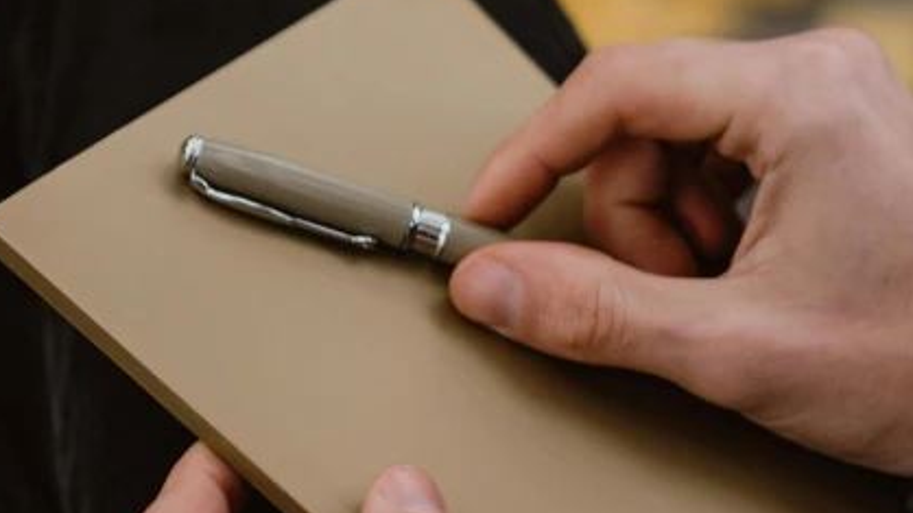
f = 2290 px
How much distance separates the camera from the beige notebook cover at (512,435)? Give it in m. 0.517m.
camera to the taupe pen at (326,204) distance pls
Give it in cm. 52.4cm.
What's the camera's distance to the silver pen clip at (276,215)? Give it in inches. 20.6in.
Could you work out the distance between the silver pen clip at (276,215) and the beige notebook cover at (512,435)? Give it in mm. 74mm.
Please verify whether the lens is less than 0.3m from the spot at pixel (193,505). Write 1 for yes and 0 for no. 0
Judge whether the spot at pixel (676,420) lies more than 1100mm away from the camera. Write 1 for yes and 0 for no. 0
